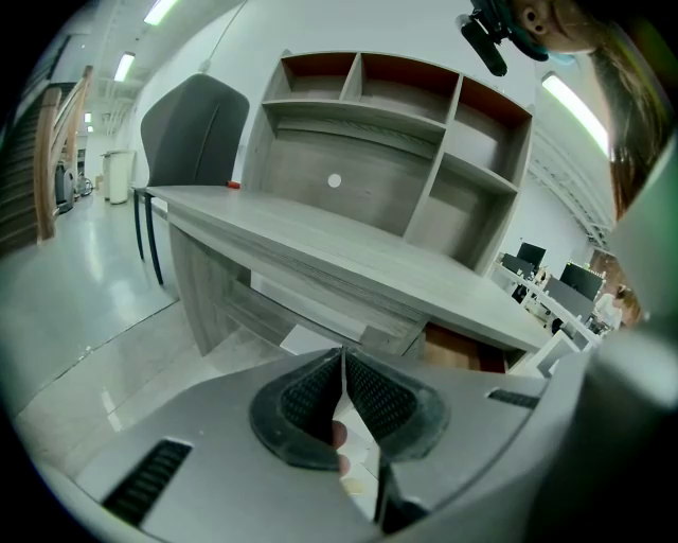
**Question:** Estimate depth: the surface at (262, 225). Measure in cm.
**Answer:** In camera coordinates, the surface at (262, 225) has a depth of 19.3 centimeters.

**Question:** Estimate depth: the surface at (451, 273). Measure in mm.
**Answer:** The surface at (451, 273) lies at roughly 275 millimeters from the camera.

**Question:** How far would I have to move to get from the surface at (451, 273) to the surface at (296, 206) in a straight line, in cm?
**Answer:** The direct distance between the surface at (451, 273) and the surface at (296, 206) works out to 42.6 centimeters.

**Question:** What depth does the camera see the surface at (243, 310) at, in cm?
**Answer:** The distance between the lens and the surface at (243, 310) is 58.0 centimeters.

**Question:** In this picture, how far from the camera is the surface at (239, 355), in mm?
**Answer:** Looking through the camera, the surface at (239, 355) is about 629 millimeters away.

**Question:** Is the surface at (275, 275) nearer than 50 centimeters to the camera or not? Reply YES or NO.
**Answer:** YES.

